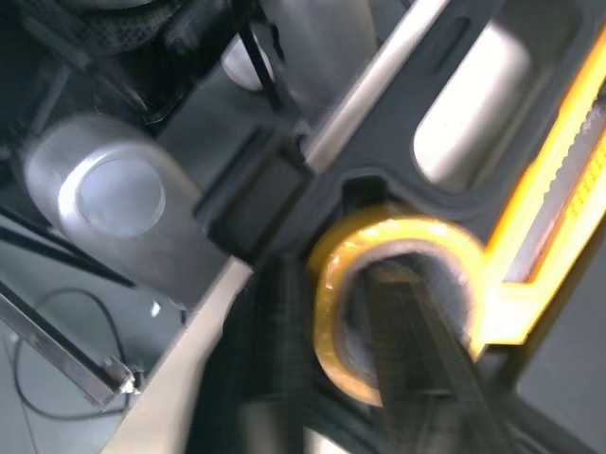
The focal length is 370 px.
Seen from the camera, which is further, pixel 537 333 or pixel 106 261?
pixel 106 261

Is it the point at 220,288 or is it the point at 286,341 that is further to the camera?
the point at 220,288

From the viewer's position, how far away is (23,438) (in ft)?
2.598

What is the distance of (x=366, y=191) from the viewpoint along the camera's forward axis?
103 millimetres

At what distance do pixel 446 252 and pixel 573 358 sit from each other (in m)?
0.056

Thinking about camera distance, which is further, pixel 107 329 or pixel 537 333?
pixel 107 329

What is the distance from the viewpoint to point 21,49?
22.2 centimetres

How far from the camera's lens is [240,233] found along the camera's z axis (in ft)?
0.296

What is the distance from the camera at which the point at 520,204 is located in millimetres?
113

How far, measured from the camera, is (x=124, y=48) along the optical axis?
0.216 metres

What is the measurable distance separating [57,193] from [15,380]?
826mm

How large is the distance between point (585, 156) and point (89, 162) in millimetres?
256

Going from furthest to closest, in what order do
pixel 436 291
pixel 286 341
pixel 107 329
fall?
pixel 107 329, pixel 436 291, pixel 286 341

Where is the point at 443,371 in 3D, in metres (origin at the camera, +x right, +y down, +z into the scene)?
(0.023, 0.024, 0.061)

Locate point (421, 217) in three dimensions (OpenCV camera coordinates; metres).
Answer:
(0.028, -0.003, 0.087)

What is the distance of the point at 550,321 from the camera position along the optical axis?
0.109 m

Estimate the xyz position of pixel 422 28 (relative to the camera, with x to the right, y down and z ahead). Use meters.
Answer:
(0.041, -0.069, 0.126)

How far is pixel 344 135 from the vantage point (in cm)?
11.5

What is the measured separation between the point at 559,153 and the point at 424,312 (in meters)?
0.084

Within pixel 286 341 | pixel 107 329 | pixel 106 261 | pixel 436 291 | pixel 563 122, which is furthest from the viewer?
pixel 107 329

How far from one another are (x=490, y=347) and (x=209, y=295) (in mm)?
87

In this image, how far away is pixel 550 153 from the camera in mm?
116

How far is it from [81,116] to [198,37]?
0.307 feet
